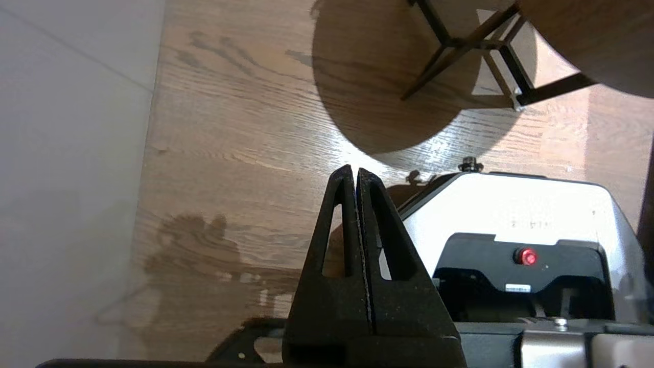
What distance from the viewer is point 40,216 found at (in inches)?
17.08

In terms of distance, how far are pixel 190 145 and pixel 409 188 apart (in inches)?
21.33

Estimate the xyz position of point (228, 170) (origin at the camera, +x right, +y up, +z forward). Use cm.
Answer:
(-23.7, 3.8, 80.5)

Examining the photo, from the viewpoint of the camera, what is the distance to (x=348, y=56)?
812 millimetres

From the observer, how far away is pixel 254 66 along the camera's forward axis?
79.6 centimetres

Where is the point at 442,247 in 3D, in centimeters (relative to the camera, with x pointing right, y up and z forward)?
(18.5, -9.8, 53.0)

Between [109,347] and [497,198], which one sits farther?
[109,347]

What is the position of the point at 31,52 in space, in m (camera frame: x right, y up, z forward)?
(-0.326, 0.148, 0.369)

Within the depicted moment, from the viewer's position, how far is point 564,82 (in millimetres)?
678

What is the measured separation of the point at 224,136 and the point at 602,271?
2.624ft

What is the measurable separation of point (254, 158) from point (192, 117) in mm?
177

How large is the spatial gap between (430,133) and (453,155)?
0.265 ft

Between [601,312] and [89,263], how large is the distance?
937 mm

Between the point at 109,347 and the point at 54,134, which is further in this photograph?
the point at 109,347

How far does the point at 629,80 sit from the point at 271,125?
2.136 ft

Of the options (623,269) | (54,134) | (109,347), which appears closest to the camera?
(54,134)

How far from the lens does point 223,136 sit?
2.632 feet

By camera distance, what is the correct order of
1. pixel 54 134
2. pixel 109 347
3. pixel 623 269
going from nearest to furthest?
pixel 54 134, pixel 623 269, pixel 109 347

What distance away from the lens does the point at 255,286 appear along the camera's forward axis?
816mm

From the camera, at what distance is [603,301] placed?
57.9 centimetres

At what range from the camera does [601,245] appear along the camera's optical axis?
549 millimetres

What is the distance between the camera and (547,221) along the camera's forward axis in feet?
1.764

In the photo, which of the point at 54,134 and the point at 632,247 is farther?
the point at 632,247
